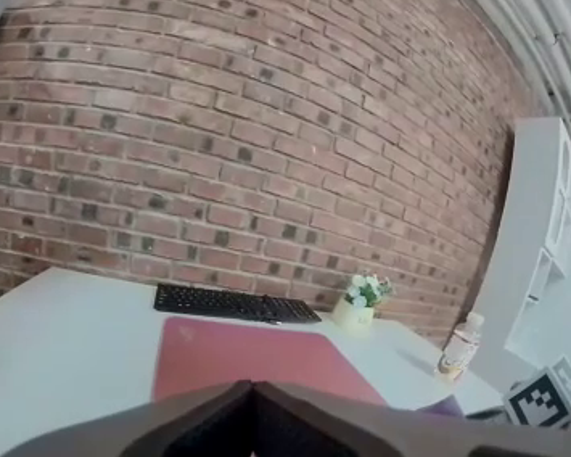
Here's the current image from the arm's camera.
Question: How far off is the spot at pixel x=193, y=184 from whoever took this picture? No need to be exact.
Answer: 60 cm

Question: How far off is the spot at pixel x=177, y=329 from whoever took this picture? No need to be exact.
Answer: 42 cm

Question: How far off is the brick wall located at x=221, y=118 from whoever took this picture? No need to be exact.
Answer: 61 cm

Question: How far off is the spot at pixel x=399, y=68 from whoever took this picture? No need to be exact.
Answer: 80 cm

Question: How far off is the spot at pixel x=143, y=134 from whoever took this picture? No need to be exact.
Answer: 54 cm

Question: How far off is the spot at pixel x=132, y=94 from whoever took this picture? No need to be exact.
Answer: 51 cm

